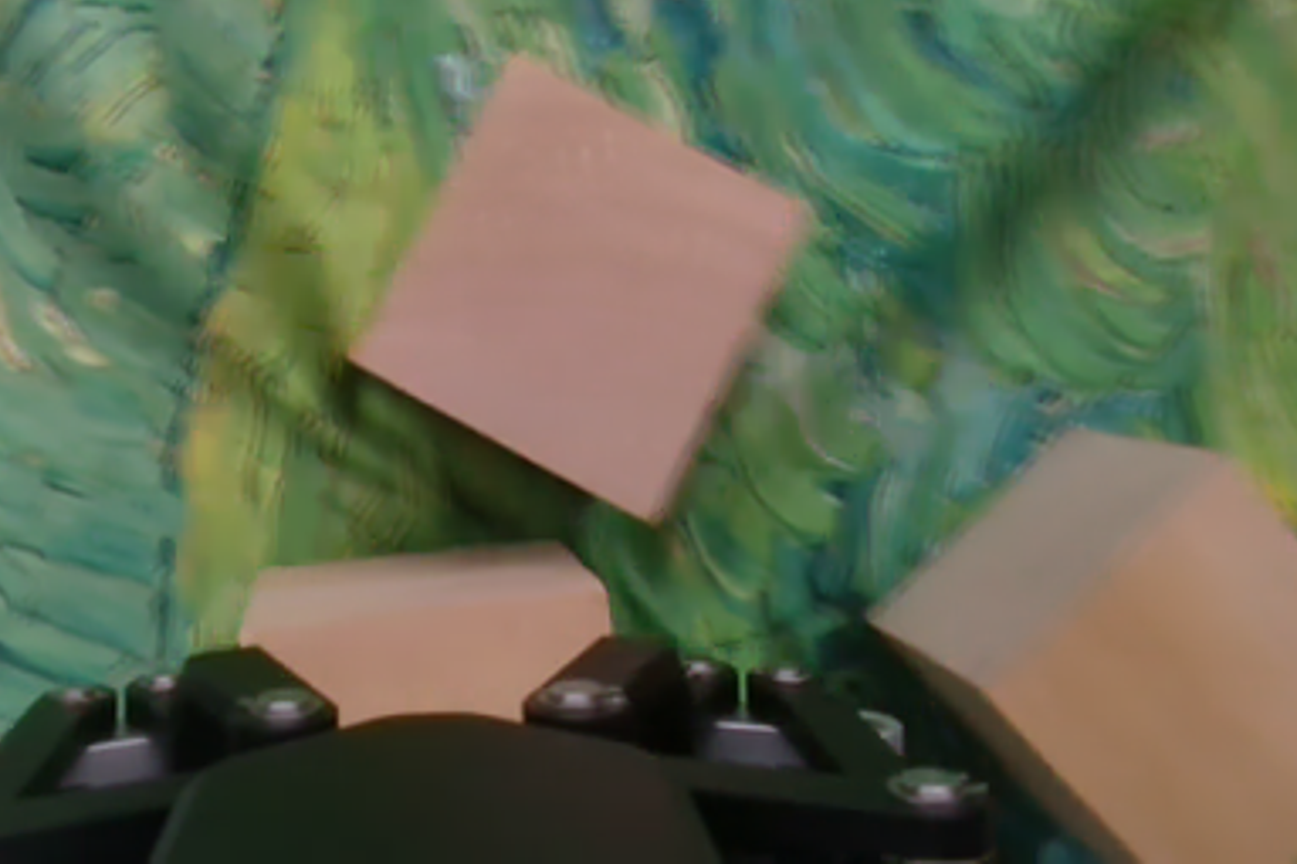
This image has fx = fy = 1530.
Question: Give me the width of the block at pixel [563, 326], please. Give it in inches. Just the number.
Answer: 2.2

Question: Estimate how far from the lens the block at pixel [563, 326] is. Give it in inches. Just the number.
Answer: 10.0

